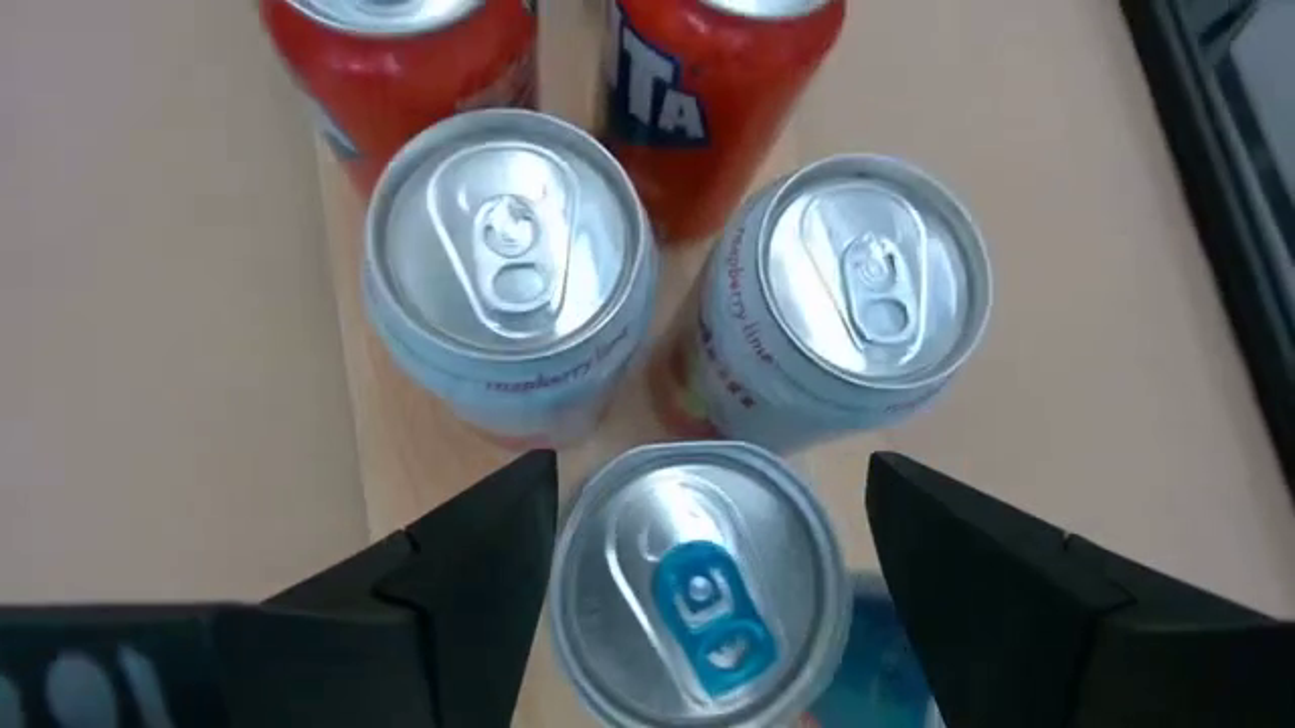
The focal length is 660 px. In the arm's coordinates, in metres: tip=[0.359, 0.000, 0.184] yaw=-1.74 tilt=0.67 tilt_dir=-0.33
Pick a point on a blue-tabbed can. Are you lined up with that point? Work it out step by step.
Blue-tabbed can: pixel (697, 577)
Going straight down, the gripper lands at: (721, 478)
Gap right in the picture: about -0.005 m
Gap up in the picture: about -0.016 m
Picture right, in the arm's axes = (cos(yaw), sin(yaw)) = (cos(-1.74), sin(-1.74)) = (-0.168, -0.986)
Picture up, in the arm's axes = (-sin(yaw), cos(yaw)) = (0.986, -0.168)
Move = gap right * picture right + gap up * picture up = -0.005 * (-0.168, -0.986) + (-0.016) * (0.986, -0.168) = (-0.015, 0.008) m
New position = tip + move = (0.359, 0.000) + (-0.015, 0.008) = (0.344, 0.008) m
Length of the move = sqrt((-0.015)^2 + 0.008^2) = 0.017 m
Lined up (within 0.02 m)? 0.017 < 0.02, so yes
